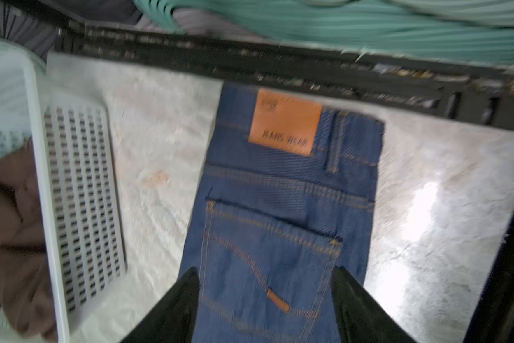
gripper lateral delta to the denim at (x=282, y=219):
0.027 meters right
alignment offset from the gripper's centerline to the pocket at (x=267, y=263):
0.008 meters right / 0.126 meters down
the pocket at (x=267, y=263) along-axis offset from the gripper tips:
0.109 meters
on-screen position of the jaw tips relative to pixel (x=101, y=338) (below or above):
above
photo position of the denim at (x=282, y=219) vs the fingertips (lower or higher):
higher
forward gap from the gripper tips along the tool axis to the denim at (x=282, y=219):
0.128 meters
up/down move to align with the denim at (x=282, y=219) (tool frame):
0.075 meters down
